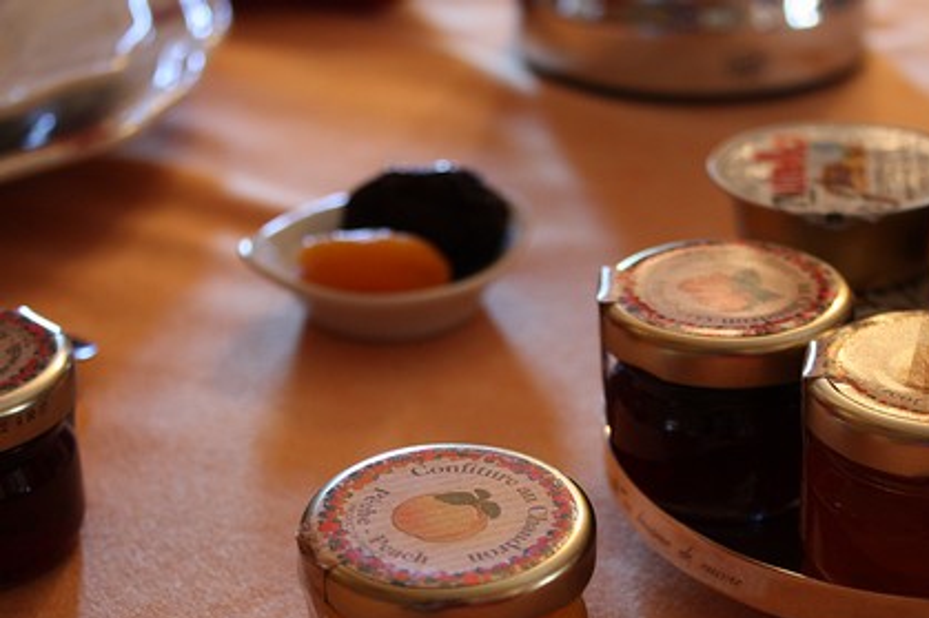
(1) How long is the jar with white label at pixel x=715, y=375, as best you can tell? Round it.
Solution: ~5cm
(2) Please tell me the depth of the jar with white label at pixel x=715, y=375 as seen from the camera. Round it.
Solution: ~39cm
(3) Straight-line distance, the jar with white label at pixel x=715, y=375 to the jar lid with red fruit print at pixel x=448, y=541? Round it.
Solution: ~6cm
